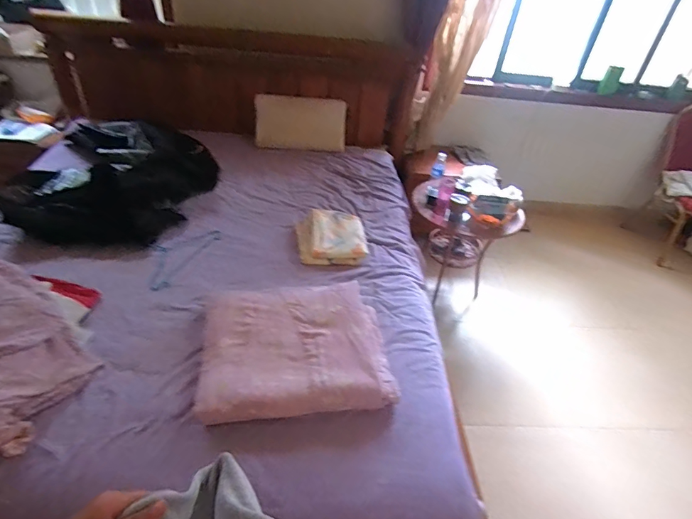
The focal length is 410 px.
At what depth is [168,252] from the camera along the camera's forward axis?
158.9 centimetres

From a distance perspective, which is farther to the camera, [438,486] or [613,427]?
[613,427]

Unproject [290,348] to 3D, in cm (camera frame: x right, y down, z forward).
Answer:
(-15.8, 25.6, 118.6)

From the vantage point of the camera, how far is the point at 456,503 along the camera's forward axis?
1010 mm

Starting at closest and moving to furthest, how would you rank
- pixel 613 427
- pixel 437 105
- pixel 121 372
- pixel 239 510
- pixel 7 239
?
pixel 239 510 < pixel 121 372 < pixel 7 239 < pixel 613 427 < pixel 437 105

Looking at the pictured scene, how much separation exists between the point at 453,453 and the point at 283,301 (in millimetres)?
678

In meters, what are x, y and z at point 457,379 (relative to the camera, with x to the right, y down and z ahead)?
(0.571, 0.611, 2.110)

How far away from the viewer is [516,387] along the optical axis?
1.926m

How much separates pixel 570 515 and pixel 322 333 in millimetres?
1326

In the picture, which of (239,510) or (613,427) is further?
(613,427)

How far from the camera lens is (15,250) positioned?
1.407 meters

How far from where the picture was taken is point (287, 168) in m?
2.371

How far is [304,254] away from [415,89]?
1.628m

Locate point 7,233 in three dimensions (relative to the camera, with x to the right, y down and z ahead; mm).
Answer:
(-1314, -101, 1605)

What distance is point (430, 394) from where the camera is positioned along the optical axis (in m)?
1.181

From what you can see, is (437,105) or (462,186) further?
(437,105)

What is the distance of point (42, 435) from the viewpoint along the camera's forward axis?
1010mm

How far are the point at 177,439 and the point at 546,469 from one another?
4.801 feet

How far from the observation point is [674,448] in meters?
1.872

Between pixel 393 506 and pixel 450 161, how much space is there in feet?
7.411

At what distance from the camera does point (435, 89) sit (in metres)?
2.710

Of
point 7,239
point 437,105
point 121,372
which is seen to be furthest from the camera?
point 437,105

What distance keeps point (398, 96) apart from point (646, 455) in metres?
2.332
